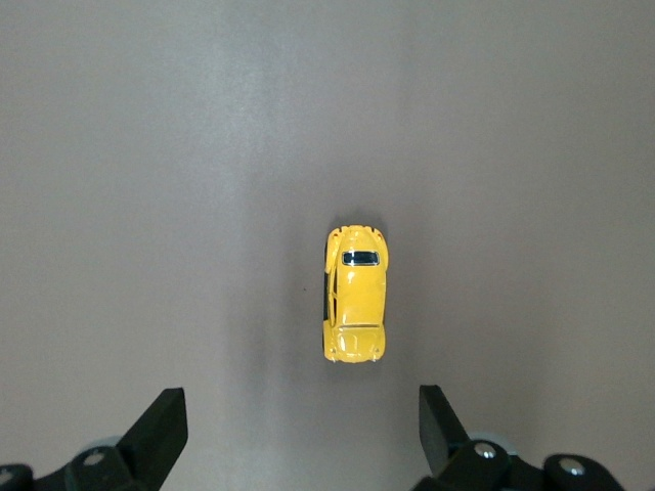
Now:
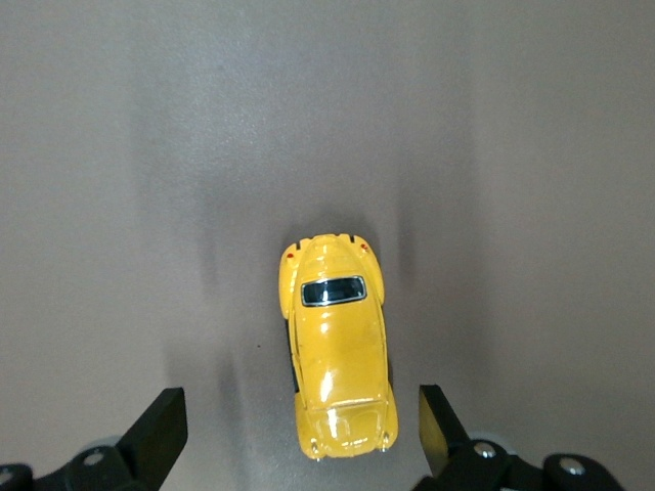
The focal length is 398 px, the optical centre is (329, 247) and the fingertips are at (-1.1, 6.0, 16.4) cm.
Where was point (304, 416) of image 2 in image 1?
[330, 331]
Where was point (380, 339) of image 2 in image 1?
[382, 290]
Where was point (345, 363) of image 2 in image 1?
[361, 302]
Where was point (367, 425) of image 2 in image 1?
[367, 342]
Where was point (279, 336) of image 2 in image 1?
[320, 283]
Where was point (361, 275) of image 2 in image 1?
[377, 251]
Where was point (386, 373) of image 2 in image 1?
[382, 312]
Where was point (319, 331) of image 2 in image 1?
[348, 281]
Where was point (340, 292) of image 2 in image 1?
[363, 259]
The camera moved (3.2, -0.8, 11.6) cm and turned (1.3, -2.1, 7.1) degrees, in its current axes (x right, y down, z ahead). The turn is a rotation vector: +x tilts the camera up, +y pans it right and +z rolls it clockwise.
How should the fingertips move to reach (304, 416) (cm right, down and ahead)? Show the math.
Match in image 1: (330, 331)
Lens distortion: small
Corrected for the turn = (330, 331) rotated by (-1.3, 2.1, -7.1) degrees = (356, 339)
Parallax in y = 339 - 416 = -77 px
Pixels from centre = 339 - 247 = 92 px
Depth = (focal length * move down - pixels from centre * move ahead) / parallax = (398 * (-0.8) - 92 * 11.6) / (-77) = (-318.4 - 1067.2) / (-77) = -1385.6 / (-77) = 18.0 cm
Right of the camera = (x - centre x) * depth / focal length = (304 - 329) * 18.0 / 398 = -1.1 cm
Down from the camera = (y - centre y) * depth / focal length = (416 - 247) * 18.0 / 398 = 7.6 cm
Offset = (right, down, depth) - fingertips = (-1.1, 7.6, 18.0) - (-1.1, 6.0, 16.4) = (0.0, 1.6, 1.6) cm
Would closing now pinch that exact spot? no
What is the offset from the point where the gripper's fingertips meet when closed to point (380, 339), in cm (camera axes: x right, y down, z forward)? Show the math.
Match in image 1: (382, 290)
Lens distortion: small
Corrected for the turn = (382, 290) rotated by (-1.3, 2.1, -7.1) degrees = (403, 292)
Parallax in y = 292 - 339 = -47 px
Pixels from centre = 292 - 247 = 45 px
Depth = (focal length * move down - pixels from centre * move ahead) / parallax = (398 * (-0.8) - 45 * 11.6) / (-47) = (-318.4 - 522) / (-47) = -840.4 / (-47) = 17.9 cm
Right of the camera = (x - centre x) * depth / focal length = (380 - 329) * 17.9 / 398 = 2.3 cm
Down from the camera = (y - centre y) * depth / focal length = (339 - 247) * 17.9 / 398 = 4.1 cm
Offset = (right, down, depth) - fingertips = (2.3, 4.1, 17.9) - (-1.1, 6.0, 16.4) = (3.4, -1.9, 1.5) cm
Would closing now pinch that exact spot? no
